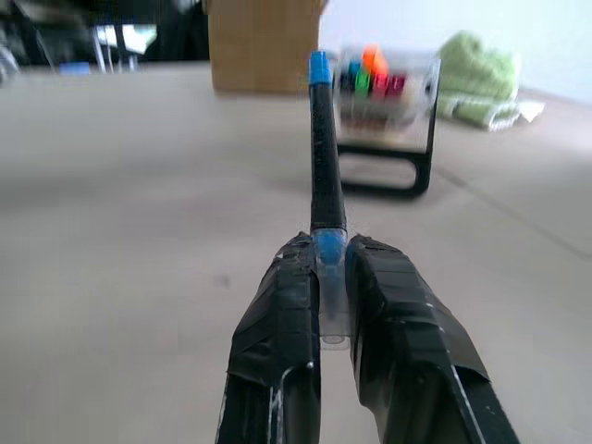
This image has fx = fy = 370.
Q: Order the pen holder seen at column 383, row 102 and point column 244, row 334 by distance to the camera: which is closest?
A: Point column 244, row 334 is closer.
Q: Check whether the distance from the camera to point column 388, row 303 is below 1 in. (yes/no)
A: no
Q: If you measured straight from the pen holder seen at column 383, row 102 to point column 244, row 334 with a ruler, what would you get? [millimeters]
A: My estimate is 220 mm.
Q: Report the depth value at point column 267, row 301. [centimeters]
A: The depth is 6.8 cm.
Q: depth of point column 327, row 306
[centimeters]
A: It's 8.1 cm away.
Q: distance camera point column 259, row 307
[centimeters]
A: It's about 6.7 cm away.
